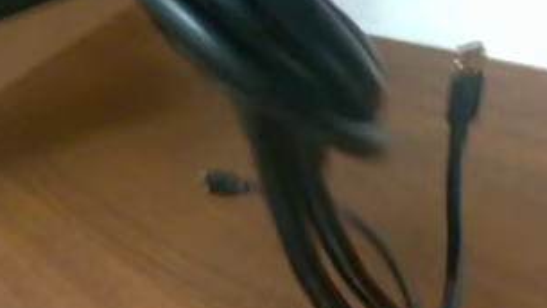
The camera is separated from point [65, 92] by 0.893 m.
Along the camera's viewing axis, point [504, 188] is 0.510 m out.
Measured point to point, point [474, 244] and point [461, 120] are 0.163 m apart.
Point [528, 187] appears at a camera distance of 0.504 m.
